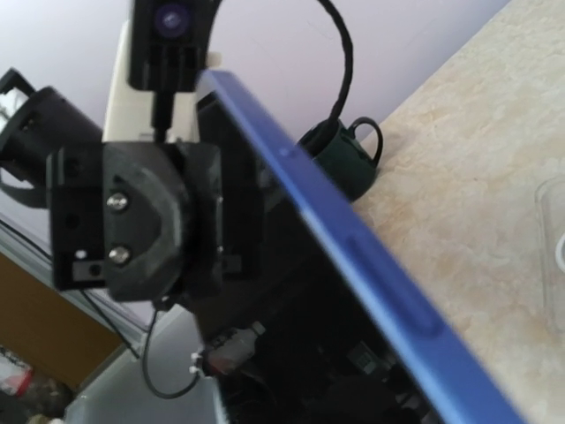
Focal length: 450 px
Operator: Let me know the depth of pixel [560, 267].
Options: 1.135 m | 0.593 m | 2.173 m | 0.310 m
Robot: 0.310 m
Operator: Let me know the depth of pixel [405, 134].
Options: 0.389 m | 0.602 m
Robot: 0.602 m
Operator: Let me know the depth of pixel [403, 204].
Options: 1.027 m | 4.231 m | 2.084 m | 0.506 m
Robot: 0.506 m
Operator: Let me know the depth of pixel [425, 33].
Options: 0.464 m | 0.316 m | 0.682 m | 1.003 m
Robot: 0.682 m
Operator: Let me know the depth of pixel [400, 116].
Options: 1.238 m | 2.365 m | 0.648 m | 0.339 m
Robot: 0.648 m
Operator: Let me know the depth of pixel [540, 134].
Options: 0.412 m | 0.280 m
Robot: 0.412 m
